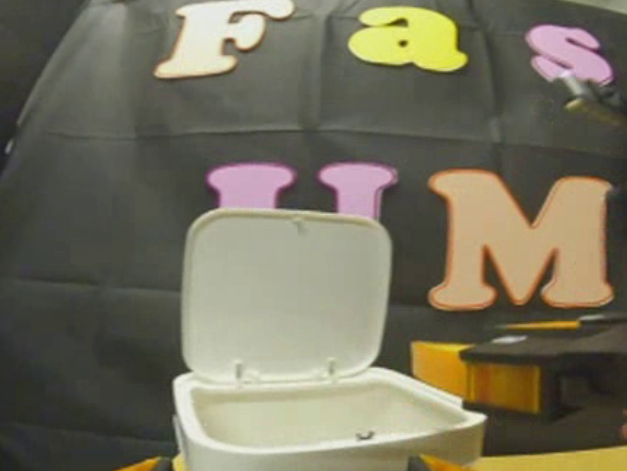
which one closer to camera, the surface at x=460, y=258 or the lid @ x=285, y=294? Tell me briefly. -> Closer: the lid @ x=285, y=294
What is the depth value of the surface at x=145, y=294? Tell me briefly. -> 78.3 cm.
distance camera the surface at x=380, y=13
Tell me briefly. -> I'd estimate 89.7 cm.
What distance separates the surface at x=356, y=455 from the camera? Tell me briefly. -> Roughly 23.4 cm.
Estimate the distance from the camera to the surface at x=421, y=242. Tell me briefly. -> The depth is 74.2 cm.
